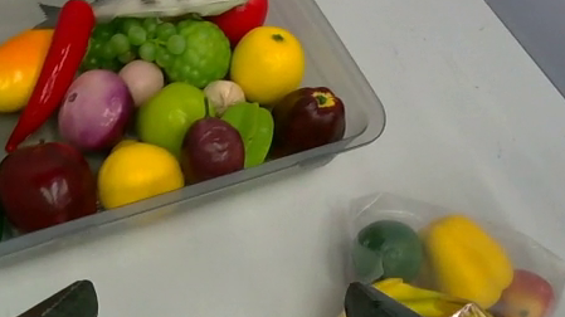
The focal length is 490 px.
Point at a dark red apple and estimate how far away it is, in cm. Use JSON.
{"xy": [45, 180], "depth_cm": 39.1}
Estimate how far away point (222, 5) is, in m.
0.493
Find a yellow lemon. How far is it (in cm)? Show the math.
Position in the image: (267, 69)
Endpoints: (239, 85), (298, 40)
Span in the image = sqrt((298 - 239)^2 + (85 - 40)^2) = 74 px
Physical span: about 7.8 cm
Distance = focal length * physical span / span in the image = 490 * 7.8 / 74 = 51.6 cm
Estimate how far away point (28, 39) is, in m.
0.458
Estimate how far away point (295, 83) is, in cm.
52.6
